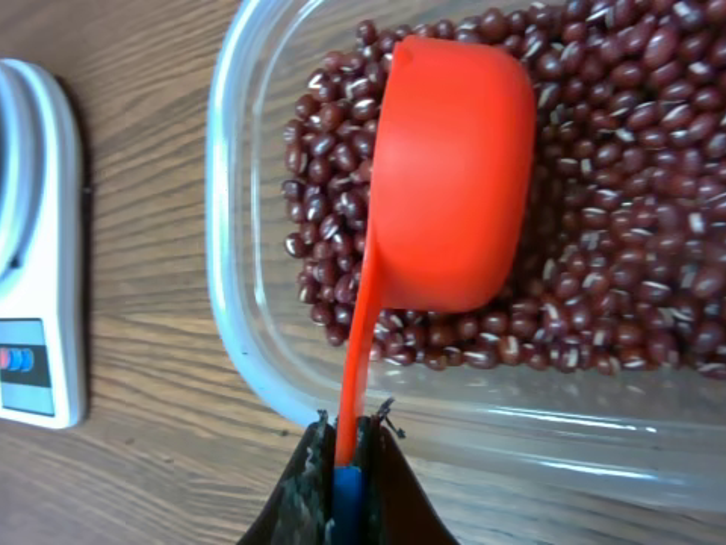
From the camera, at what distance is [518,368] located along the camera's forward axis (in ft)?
0.493

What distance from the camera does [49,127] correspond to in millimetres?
268

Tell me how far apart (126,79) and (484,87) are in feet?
0.801

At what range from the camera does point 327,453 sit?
0.078 metres

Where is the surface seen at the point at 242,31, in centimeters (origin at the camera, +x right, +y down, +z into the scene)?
(-2.9, -5.9, 11.9)

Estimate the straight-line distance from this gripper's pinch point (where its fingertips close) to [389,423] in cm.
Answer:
8.1

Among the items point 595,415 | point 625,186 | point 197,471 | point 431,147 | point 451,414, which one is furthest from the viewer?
point 197,471

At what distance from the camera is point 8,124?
25.7 centimetres

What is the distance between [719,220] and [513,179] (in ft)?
0.168

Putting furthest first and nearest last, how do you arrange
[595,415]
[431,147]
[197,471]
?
[197,471]
[595,415]
[431,147]

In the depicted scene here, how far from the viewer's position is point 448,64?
9.9 cm

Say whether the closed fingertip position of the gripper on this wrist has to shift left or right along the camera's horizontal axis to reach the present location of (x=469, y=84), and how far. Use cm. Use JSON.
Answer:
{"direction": "right", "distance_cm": 2.1}

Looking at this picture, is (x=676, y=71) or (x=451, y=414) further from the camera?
(x=451, y=414)

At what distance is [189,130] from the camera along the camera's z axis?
0.794 ft

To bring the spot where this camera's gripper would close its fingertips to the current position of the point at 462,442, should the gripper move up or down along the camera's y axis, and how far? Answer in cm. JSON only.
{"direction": "down", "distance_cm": 2.2}

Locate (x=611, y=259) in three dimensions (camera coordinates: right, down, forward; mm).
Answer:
(60, -3, 118)

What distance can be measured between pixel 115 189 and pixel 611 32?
25.1 centimetres

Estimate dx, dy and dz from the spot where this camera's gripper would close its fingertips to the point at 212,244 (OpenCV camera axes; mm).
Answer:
(-37, -41, 27)

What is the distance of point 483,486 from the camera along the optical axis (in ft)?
0.522

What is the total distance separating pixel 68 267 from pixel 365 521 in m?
0.258

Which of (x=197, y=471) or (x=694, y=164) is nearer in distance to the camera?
(x=694, y=164)

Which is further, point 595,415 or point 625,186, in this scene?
point 595,415

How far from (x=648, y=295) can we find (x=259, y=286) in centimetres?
9.2

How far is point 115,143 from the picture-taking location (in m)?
0.274

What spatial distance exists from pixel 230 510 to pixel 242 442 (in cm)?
3.2

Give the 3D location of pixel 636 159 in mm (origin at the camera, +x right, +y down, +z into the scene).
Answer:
(66, -27, 118)

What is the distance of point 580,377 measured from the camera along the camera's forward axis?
0.141 metres
